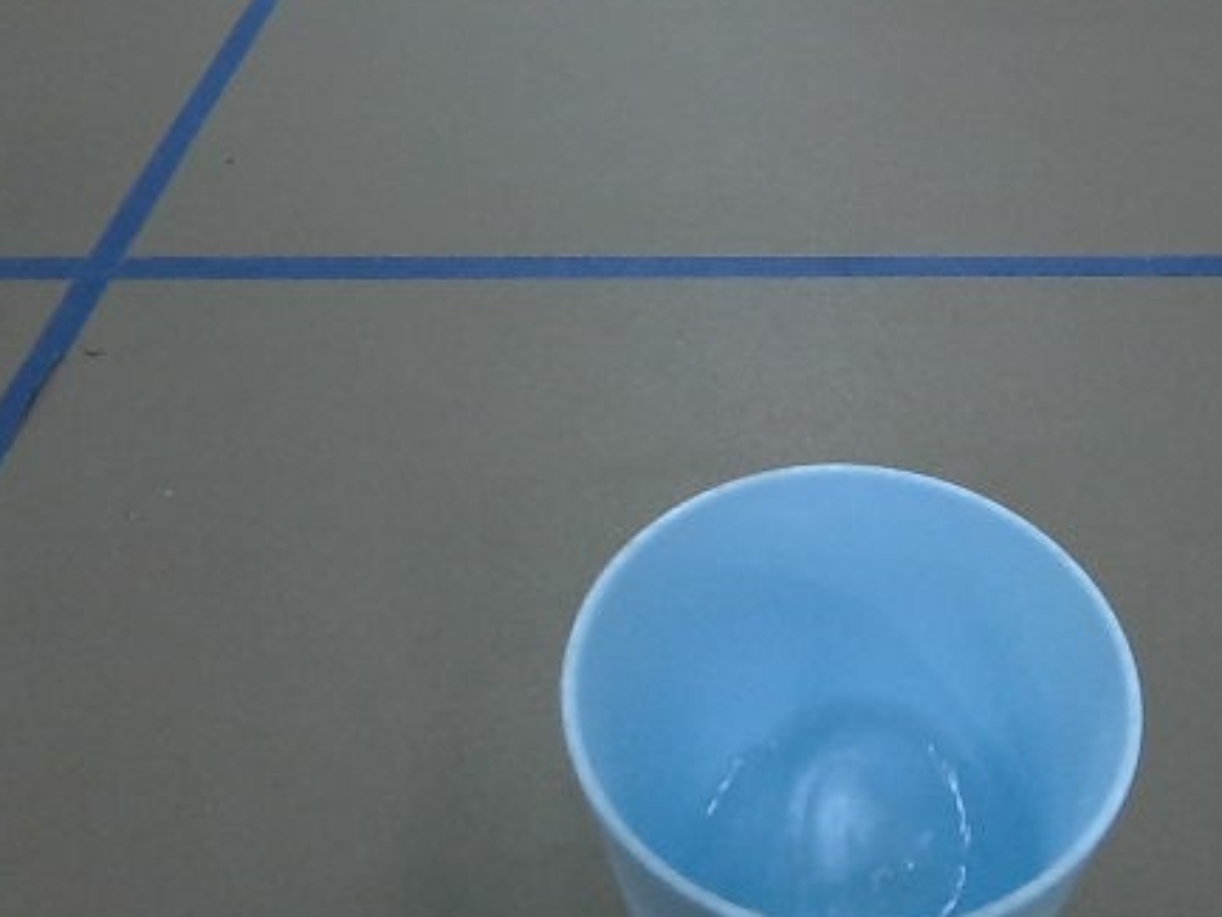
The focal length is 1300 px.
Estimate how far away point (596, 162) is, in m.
0.419
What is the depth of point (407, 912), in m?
0.237
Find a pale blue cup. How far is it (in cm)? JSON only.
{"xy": [853, 695], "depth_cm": 24.4}
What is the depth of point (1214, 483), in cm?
32.2
